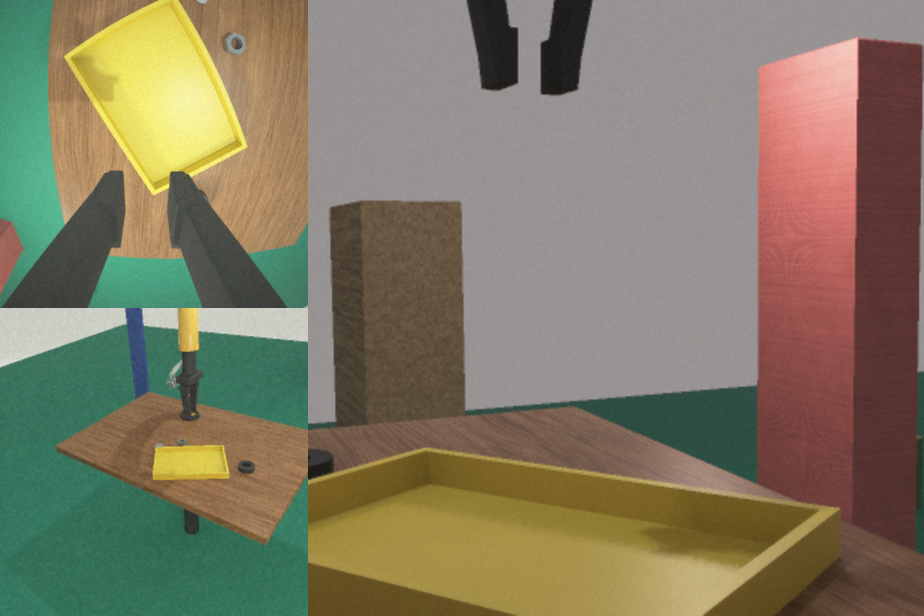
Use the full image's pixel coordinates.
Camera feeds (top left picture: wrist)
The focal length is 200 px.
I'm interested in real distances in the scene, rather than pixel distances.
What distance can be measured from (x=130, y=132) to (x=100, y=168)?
0.088 metres

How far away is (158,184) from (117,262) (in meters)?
1.562

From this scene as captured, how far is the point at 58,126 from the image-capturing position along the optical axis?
31.4cm

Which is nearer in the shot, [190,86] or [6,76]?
[190,86]

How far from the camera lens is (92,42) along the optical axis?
244 millimetres

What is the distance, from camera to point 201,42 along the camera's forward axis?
0.250 meters

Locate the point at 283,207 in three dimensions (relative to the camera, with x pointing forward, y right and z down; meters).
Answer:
(0.410, 0.320, 0.132)

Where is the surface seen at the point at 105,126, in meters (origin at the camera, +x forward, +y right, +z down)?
(0.318, -0.079, -0.046)

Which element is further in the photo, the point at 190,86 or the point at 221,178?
the point at 221,178

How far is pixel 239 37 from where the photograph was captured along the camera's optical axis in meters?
0.252

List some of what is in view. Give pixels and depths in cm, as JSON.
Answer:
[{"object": "tray", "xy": [159, 93], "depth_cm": 29.8}, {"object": "nut", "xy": [239, 41], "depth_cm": 26.2}]

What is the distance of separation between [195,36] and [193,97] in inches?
3.78

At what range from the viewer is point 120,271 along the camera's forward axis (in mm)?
1639

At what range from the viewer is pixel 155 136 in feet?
1.067

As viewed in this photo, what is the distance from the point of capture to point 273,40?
0.266 meters

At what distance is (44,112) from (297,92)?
3.944ft

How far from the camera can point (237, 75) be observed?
292mm

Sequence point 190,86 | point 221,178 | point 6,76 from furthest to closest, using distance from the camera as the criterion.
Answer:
point 6,76
point 221,178
point 190,86
